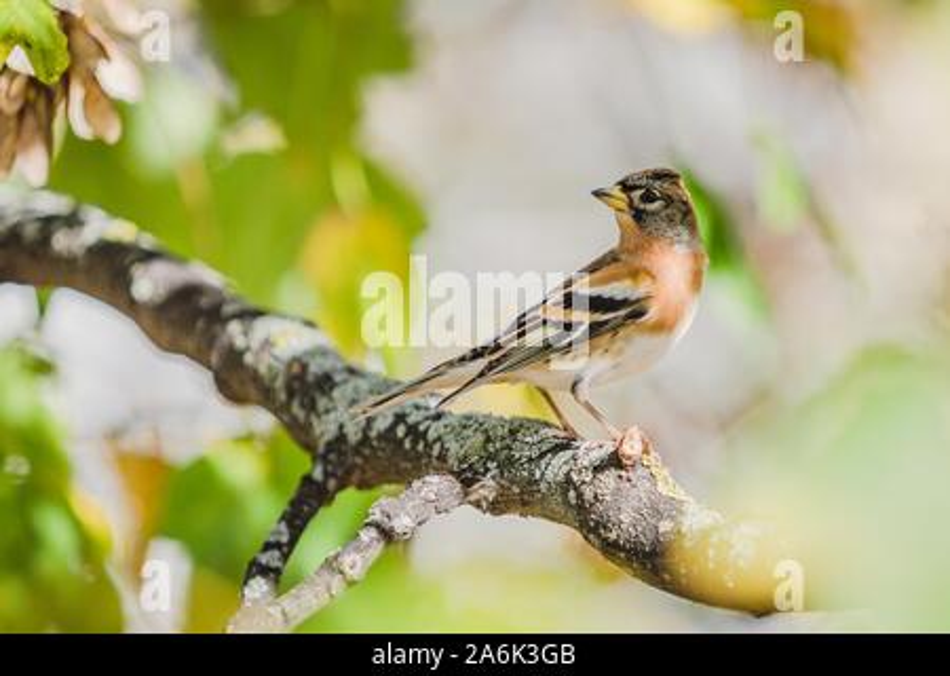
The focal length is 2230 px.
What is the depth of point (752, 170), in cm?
85.7
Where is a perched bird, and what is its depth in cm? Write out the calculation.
Position in the image: (594, 313)
Edges: (362, 415), (695, 229)
Size in the image = √((695 - 362)² + (415 - 229)²) = 381 px
Physical size ≈ 13.5 cm
Distance from the camera = focal length × physical size / size in the image = 2230 × 13.5 / 381 = 79.0 cm
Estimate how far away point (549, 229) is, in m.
0.846
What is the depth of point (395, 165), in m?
0.863
